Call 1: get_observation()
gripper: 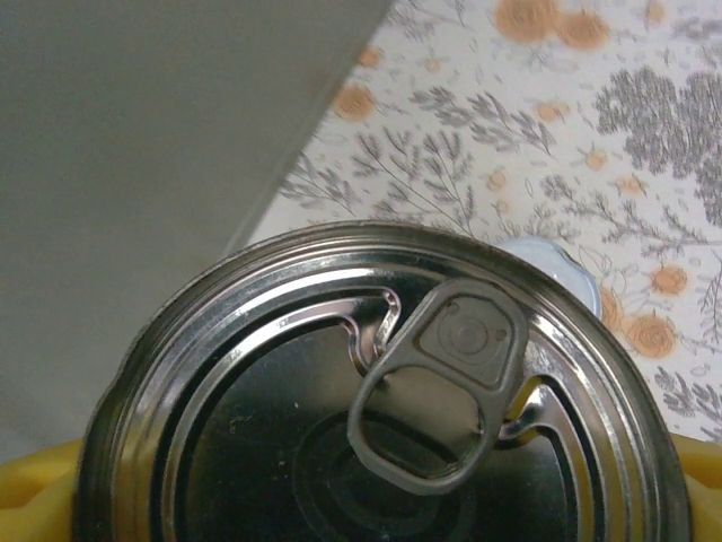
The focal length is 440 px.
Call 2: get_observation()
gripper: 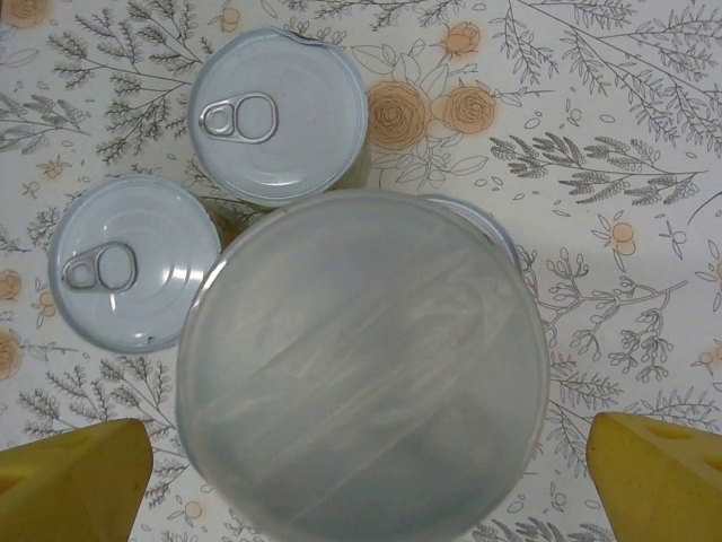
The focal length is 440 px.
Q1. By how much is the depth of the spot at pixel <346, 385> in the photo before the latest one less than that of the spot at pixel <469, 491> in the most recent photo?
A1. 2.1 centimetres.

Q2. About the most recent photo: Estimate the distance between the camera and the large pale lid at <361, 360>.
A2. 8.7 centimetres.

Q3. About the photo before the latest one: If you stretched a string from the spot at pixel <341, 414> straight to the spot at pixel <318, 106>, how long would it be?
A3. 29.7 centimetres.

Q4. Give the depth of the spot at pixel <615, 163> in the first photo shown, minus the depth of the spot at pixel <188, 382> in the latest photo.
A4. 21.2 centimetres.

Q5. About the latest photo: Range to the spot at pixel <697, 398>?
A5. 22.6 centimetres.

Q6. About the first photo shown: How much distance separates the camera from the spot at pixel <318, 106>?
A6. 32.3 centimetres.

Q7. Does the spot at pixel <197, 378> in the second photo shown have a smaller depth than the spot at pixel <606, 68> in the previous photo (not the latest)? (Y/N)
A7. Y.

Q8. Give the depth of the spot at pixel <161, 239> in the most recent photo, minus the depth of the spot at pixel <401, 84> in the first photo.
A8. -14.6 centimetres.

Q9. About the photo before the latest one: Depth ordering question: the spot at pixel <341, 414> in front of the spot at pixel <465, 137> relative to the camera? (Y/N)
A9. Y.

